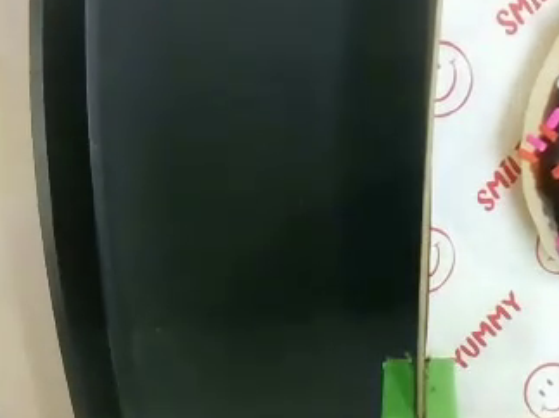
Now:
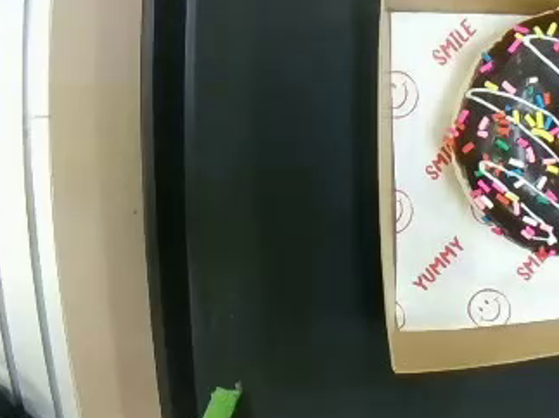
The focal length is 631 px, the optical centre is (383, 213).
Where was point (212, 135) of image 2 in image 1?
[119, 109]
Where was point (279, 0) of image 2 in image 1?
out of view
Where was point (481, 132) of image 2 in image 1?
moved
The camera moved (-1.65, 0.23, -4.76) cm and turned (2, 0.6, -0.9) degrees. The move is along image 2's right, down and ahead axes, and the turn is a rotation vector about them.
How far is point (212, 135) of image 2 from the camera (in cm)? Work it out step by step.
Match in image 1: (119, 109)
Lens distortion: too large to triangulate
Depth ≈ 21.8 cm
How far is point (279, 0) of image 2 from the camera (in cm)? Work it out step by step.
Match in image 1: out of view, so can't triangulate
Depth ≈ 21.0 cm
